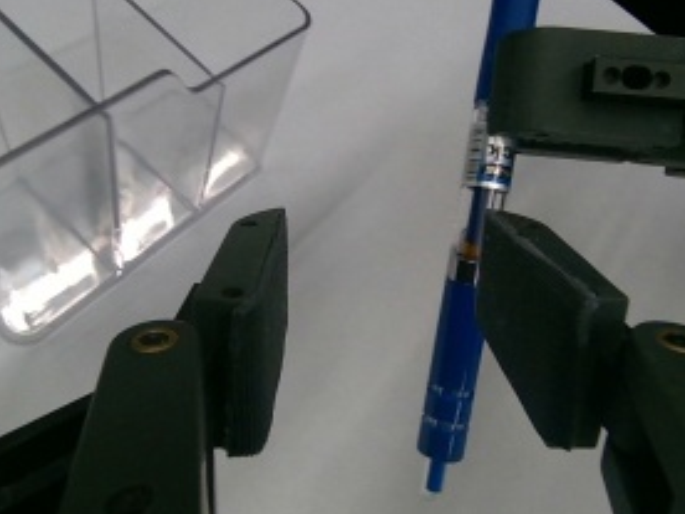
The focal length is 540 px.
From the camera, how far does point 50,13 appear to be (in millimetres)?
247

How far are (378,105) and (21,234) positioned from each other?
20.7 centimetres

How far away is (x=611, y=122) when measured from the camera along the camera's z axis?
0.114m

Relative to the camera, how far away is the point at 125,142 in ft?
0.462

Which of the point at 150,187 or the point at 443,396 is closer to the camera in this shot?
the point at 443,396

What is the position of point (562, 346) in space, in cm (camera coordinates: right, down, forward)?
(3.2, 1.3, 7.7)

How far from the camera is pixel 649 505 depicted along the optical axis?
0.218ft

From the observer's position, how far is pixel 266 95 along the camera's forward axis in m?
0.191

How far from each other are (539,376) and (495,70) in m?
0.072

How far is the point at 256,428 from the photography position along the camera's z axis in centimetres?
8.1

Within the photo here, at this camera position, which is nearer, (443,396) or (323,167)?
(443,396)

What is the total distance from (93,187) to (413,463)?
15.7 centimetres

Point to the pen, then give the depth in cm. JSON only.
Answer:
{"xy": [457, 324], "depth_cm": 13.2}

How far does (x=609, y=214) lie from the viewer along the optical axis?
321 mm

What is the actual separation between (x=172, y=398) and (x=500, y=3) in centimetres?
12.0

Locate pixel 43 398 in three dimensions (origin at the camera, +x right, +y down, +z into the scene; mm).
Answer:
(-102, 48, 184)

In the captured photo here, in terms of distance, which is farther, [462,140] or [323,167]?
[462,140]

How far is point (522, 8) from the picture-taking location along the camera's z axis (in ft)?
0.423
